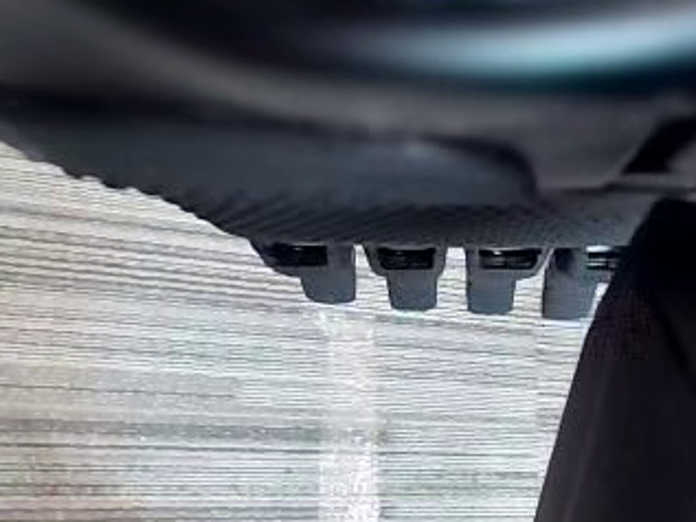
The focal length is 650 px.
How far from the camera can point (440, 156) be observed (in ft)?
0.172

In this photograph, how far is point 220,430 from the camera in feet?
1.800

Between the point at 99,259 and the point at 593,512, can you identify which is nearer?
the point at 593,512

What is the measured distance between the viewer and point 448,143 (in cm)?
5.1

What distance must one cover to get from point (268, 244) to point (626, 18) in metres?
0.072

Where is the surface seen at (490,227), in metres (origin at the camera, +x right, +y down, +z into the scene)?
(0.015, -0.004, 0.070)

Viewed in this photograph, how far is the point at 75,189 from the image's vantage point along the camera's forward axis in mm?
580

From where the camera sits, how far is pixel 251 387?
0.561 metres

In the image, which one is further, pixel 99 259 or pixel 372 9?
pixel 99 259

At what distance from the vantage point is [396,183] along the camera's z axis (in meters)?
0.057

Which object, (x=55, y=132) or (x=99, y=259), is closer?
(x=55, y=132)

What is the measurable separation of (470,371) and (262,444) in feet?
0.647

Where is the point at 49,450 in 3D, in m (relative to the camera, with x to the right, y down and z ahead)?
(-0.223, 0.146, 0.528)

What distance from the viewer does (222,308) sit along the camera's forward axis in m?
0.574

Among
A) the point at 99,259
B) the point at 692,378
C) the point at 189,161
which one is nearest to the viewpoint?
the point at 692,378

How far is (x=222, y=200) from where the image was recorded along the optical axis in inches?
2.81

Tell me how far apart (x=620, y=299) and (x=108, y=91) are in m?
0.041

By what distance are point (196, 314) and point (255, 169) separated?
525 mm

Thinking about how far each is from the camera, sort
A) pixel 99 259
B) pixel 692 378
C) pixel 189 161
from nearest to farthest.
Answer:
pixel 692 378 → pixel 189 161 → pixel 99 259

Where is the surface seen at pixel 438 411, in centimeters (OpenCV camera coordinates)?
(8.1, 13.6, 58.1)

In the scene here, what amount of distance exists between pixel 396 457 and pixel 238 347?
16.5cm

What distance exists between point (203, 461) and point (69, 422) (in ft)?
0.333

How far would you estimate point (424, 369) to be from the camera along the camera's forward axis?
58.9 centimetres
